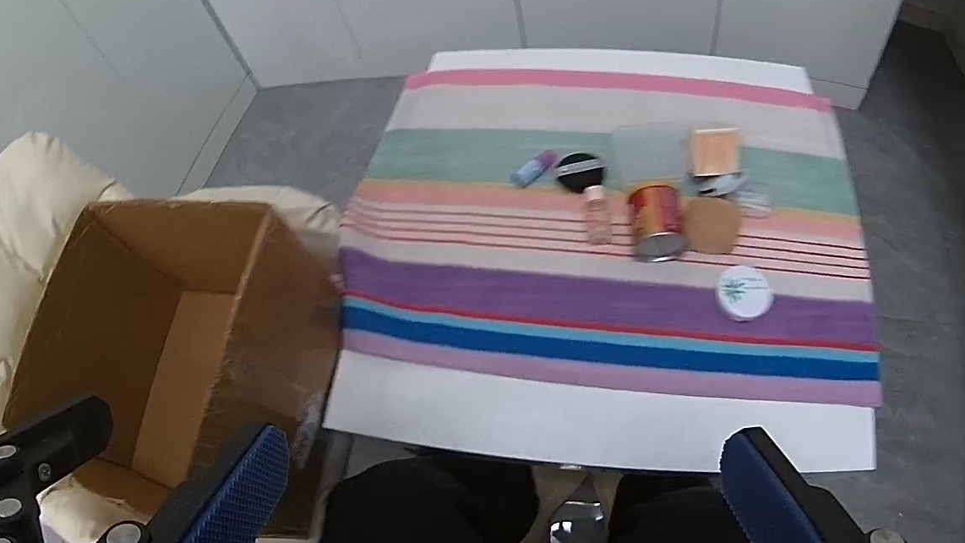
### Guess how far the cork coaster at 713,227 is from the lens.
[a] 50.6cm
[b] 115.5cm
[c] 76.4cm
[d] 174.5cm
[a] 50.6cm

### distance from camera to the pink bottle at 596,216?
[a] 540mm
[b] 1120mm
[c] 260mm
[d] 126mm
[a] 540mm

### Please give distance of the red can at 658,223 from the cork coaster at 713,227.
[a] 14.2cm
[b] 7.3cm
[b] 7.3cm

